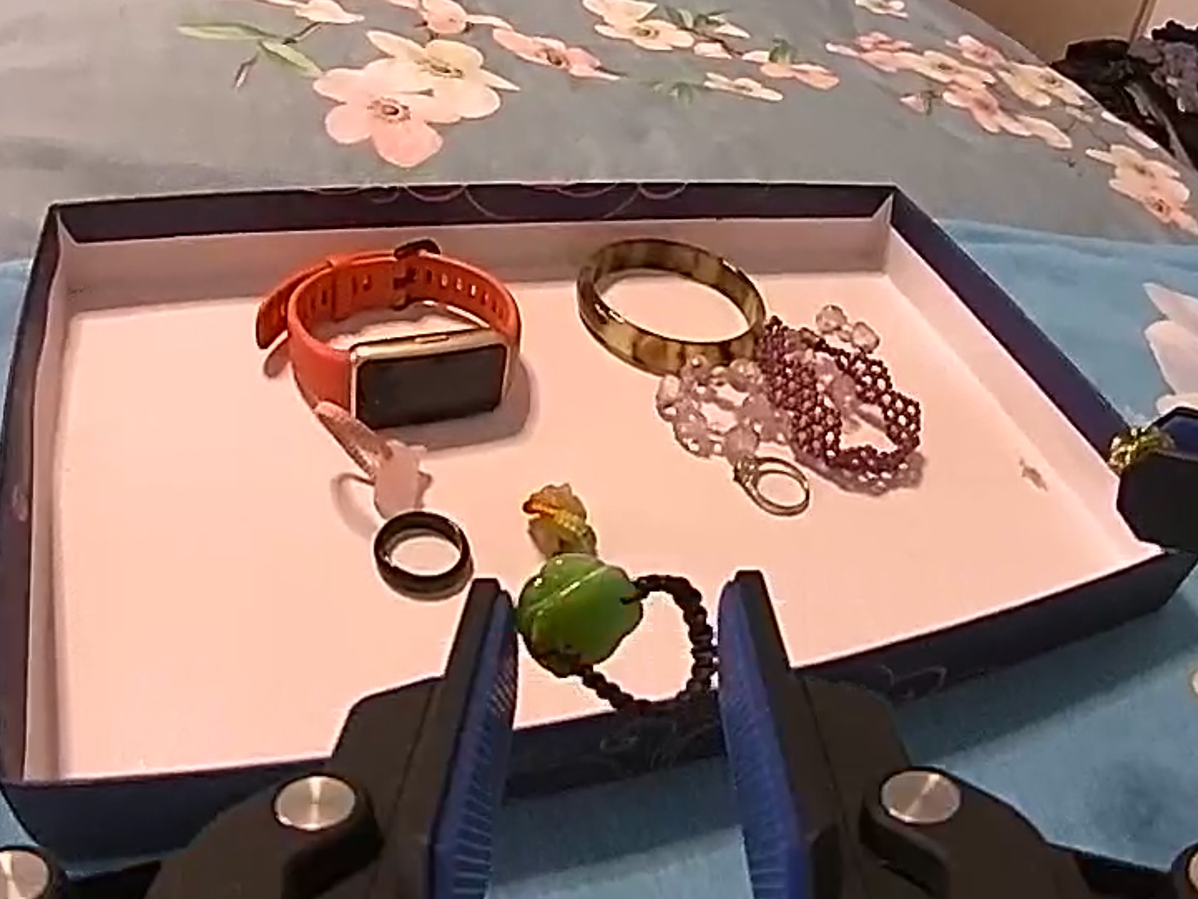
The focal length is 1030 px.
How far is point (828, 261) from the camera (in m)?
0.38
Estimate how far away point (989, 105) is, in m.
0.85
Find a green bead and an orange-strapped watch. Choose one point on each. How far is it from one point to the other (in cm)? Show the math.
Green bead: pixel (577, 607), depth ≈ 12.0 cm
Orange-strapped watch: pixel (447, 374), depth ≈ 26.3 cm
Offset in the image plane ≈ 4.5 cm
Depth offset = 26.3 - 12.0 = 14.3 cm
Distance = √(offset in the image plane² + depth offset²) = √(4.5² + 14.3²) = 15.0 cm
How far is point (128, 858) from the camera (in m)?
0.16
